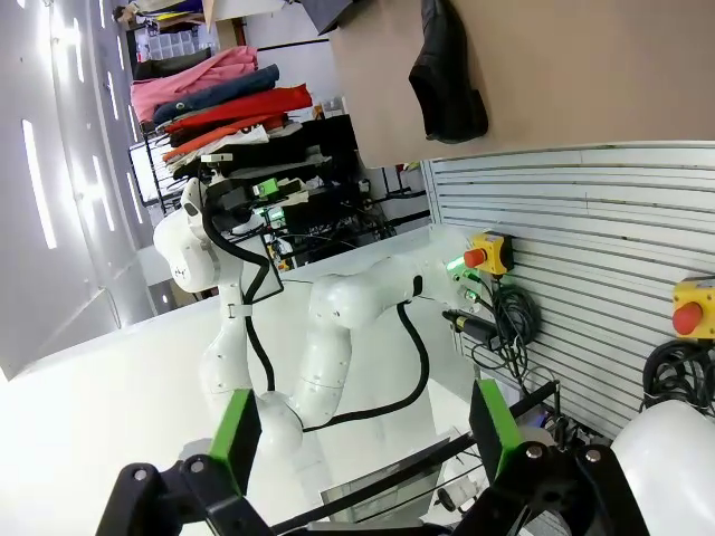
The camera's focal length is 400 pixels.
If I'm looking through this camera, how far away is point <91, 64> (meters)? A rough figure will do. ~3.45m.
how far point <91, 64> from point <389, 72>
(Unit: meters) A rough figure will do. ~4.49m.
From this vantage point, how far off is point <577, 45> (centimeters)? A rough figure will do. ~39cm.
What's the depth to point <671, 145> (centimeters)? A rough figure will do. ~43cm.
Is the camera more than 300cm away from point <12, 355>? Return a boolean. False
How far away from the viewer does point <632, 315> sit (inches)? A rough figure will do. ~23in.
